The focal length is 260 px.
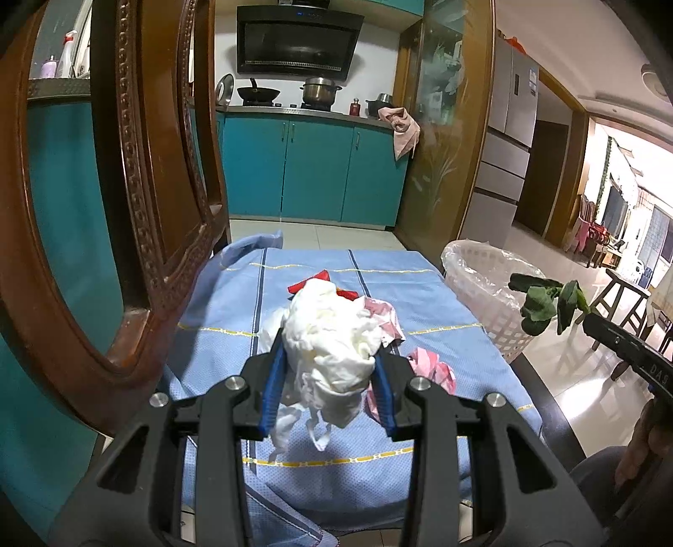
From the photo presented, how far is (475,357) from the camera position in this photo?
0.283 metres

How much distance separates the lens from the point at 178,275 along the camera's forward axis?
225mm

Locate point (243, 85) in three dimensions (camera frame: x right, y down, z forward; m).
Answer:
(-0.643, -1.464, 1.569)

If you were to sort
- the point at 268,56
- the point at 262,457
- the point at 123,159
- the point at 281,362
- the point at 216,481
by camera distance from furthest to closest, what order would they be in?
the point at 268,56
the point at 262,457
the point at 123,159
the point at 281,362
the point at 216,481

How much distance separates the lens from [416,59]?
4.572 ft

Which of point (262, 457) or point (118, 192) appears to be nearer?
point (118, 192)

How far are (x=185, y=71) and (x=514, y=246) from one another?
3.069 metres

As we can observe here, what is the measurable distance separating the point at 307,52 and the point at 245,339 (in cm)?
205.3

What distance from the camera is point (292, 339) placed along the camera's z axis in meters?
0.098

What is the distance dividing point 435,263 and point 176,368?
4.468 feet

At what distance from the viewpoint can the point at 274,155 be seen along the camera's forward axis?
1521 mm

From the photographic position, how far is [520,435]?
0.146 ft

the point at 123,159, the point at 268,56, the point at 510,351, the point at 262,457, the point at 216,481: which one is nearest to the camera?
the point at 216,481

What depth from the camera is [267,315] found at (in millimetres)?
327

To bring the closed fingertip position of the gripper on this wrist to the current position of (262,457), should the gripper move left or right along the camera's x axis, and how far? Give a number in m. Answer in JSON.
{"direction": "left", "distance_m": 0.051}

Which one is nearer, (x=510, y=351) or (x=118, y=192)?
(x=118, y=192)

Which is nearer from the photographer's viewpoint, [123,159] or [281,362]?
[281,362]

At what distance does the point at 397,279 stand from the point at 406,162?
4.869ft

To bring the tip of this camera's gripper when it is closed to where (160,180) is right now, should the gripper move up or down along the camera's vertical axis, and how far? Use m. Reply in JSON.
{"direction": "up", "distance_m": 0.122}

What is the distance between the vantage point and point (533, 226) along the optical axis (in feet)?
10.645

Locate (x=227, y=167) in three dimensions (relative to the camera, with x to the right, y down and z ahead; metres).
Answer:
(-0.639, -0.682, 1.509)

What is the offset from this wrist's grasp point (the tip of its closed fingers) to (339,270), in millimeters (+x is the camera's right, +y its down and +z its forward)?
(23, -38, 313)

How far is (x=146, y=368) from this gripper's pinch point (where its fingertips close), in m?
0.131

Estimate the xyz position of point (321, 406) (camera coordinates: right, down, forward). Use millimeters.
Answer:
(-2, 53, 93)

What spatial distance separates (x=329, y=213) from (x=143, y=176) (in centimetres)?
165.2

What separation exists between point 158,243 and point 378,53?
2.355m

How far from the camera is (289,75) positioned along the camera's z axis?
5.168 ft
